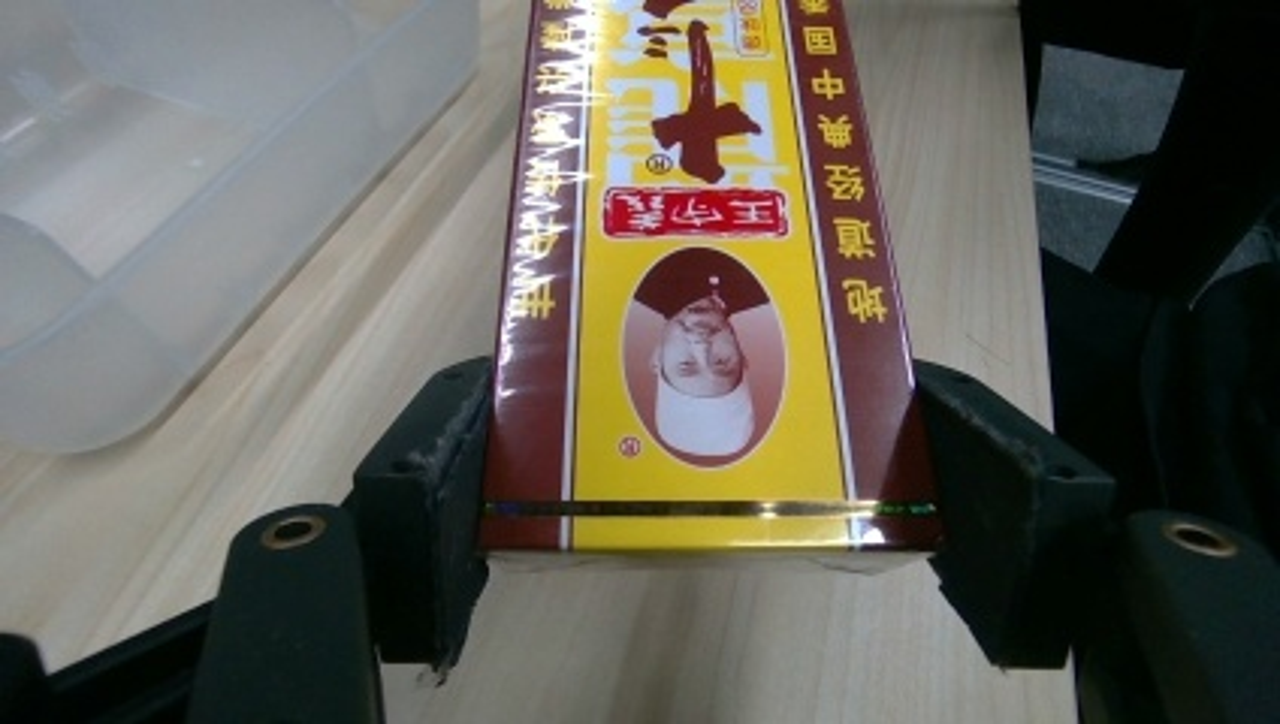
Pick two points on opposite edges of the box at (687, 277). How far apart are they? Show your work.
True size ~ 5.4 cm
Opposite edges: (508, 277), (892, 277)
Size in the image = 892 - 508 = 384 px
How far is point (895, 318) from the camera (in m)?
0.089
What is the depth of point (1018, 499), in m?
0.066
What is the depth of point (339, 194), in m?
0.217
